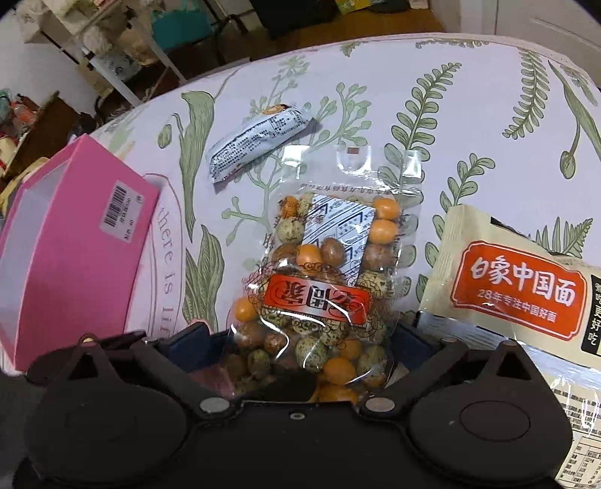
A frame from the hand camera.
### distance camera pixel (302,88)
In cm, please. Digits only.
24.1

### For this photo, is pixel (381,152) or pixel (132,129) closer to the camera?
pixel (381,152)

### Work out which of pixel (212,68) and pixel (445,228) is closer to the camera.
pixel (445,228)

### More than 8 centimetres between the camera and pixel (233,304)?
Yes.

